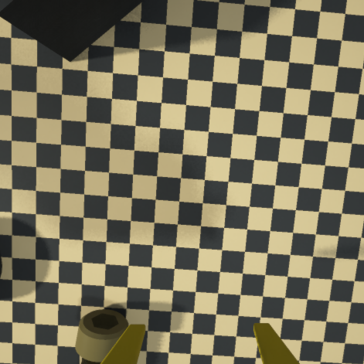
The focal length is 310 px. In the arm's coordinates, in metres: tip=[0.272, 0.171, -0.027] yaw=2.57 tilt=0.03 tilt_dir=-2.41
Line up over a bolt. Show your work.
Bolt: at (96, 338)
Where the gripper would land: (198, 267)
Error right in the picture ≈ -0.061 m
Error up in the picture ≈ -0.031 m
Picture right, in the arm's axes = (cos(yaw), sin(yaw)) = (cos(2.57), sin(2.57)) = (-0.841, 0.541)
Picture up, in the arm's axes = (-sin(yaw), cos(yaw)) = (-0.541, -0.841)
Move = error right * picture right + error up * picture up = -0.061 * (-0.841, 0.541) + (-0.031) * (-0.541, -0.841) = (0.068, -0.007) m
Target = tip + move = (0.272, 0.171) + (0.068, -0.007) = (0.340, 0.164) m
Distance to move = sqrt(0.068^2 + (-0.007)^2) = 0.068 m
Already lined up (within 0.02 m)? 0.068 >= 0.02, so no
